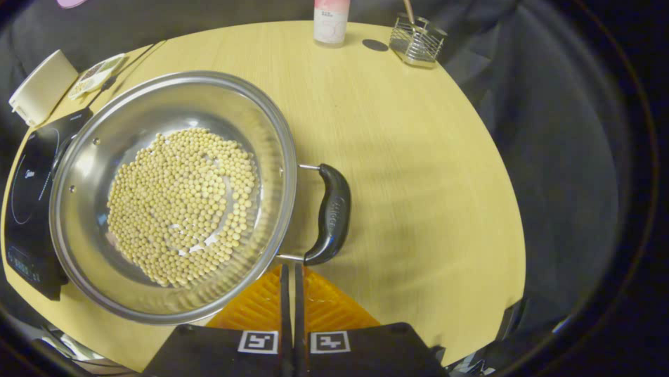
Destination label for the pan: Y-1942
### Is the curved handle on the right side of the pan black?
Yes, it is.

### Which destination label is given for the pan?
The pan's destination label is Y-1942.

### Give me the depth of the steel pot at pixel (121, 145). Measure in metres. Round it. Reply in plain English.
The picture puts the steel pot at pixel (121, 145) at a depth of 0.18 m.

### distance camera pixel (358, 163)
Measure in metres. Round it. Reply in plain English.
The camera is separated from pixel (358, 163) by 0.25 m.

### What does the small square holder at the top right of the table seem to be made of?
It seems to be made of metal.

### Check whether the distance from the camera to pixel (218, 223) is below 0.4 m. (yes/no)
yes

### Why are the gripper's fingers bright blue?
They aren't blue; the gripper's fingers are orange.

